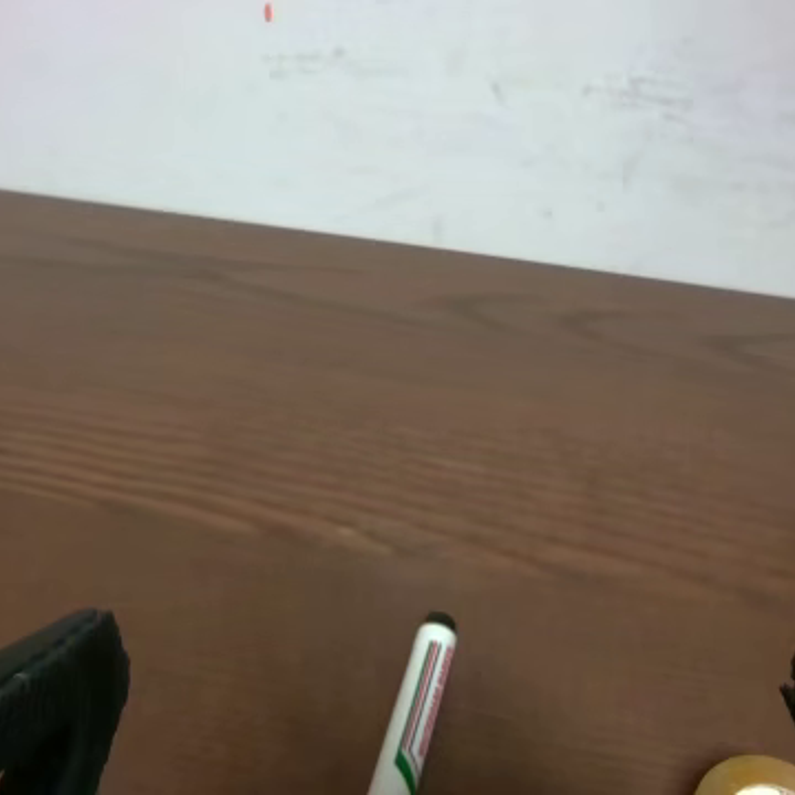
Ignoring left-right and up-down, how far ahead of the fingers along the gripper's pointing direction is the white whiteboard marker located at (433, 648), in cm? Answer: approx. 13.0 centimeters
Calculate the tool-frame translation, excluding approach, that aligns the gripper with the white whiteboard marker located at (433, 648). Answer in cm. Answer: left by 0.6 centimeters, then down by 13.1 centimeters
